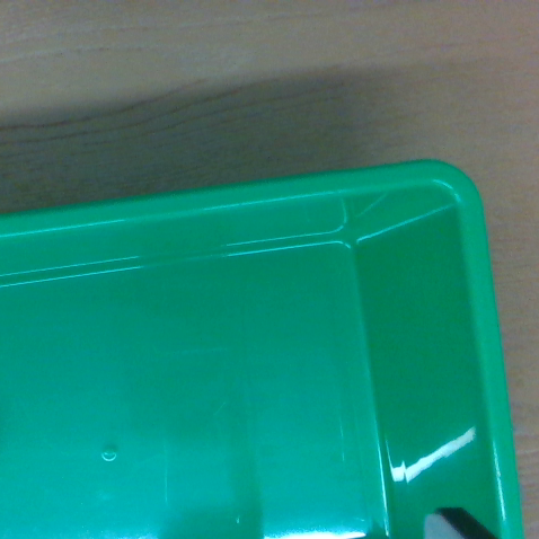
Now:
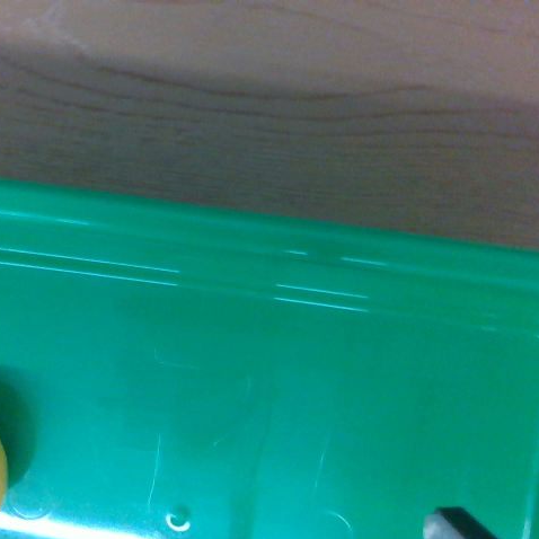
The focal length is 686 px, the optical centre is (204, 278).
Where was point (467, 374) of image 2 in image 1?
[294, 285]
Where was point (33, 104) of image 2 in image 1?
out of view
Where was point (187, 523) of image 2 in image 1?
[118, 455]
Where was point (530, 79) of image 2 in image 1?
[278, 53]
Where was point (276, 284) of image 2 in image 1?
[133, 257]
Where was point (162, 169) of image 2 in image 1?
[24, 194]
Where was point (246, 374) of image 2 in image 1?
[131, 331]
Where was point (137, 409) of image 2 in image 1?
[55, 380]
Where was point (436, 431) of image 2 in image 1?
[284, 333]
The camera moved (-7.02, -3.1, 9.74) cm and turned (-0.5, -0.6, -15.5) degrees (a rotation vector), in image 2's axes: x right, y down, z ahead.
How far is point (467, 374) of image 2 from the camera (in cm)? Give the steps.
In image 1: (294, 285)
Lens distortion: small
Without the rotation = (294, 285) rotated by (0.5, 0.6, 15.5) degrees = (297, 304)
Shift in x = 297 − 467 = -170 px
Pixels from centre = 297 − 204 = 93 px
Depth = (focal length × move right − pixels from centre × move ahead) ÷ shift = (686 × (-7.02) − 93 × 9.74) ÷ (-170) = (-4815.72 − 905.82) ÷ (-170) = -5721.54 ÷ (-170) = 33.7 cm
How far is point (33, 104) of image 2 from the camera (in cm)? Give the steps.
In image 1: out of view, so can't triangulate
Estimated depth ≈ 33.6 cm
